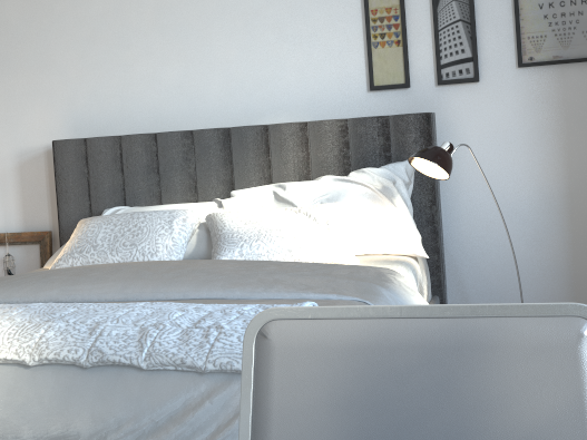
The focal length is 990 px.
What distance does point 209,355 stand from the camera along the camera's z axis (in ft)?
6.85

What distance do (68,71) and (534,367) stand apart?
3.69 metres

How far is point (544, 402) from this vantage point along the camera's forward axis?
3.61ft

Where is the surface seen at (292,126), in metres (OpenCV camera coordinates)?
(-0.01, -0.39, 4.06)

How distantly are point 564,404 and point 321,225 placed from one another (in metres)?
2.47

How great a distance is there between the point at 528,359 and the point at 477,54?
3.03 meters

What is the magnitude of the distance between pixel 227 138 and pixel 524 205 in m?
1.23

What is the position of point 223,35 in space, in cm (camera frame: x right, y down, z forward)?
(-31, -81, 426)

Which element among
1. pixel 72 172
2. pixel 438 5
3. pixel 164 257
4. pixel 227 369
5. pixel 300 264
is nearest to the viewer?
pixel 227 369

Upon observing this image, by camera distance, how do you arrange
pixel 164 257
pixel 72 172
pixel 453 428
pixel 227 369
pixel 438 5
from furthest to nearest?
pixel 72 172 > pixel 438 5 > pixel 164 257 > pixel 227 369 > pixel 453 428

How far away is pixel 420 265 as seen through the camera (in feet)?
12.2

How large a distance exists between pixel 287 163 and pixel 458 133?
70cm

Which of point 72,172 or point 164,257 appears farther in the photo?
point 72,172

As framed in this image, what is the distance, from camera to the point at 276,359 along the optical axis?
118 centimetres

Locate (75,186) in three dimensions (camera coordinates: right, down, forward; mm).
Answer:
(-968, -147, 4329)

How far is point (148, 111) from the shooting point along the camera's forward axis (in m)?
4.38

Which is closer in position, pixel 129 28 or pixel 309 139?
pixel 309 139

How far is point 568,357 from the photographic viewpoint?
1100 millimetres

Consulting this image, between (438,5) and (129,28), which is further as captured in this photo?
(129,28)

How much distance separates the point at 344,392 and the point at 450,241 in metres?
3.02

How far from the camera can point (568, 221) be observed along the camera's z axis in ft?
13.1

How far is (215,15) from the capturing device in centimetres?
426

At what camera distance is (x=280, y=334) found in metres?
1.19
